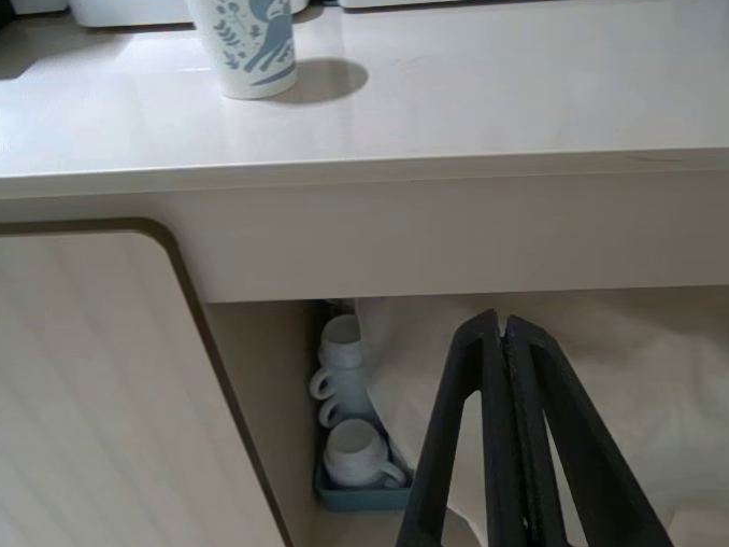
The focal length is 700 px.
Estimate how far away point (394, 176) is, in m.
0.40
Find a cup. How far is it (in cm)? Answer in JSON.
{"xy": [238, 28], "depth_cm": 41.9}
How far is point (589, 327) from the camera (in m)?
0.71
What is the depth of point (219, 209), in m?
0.42
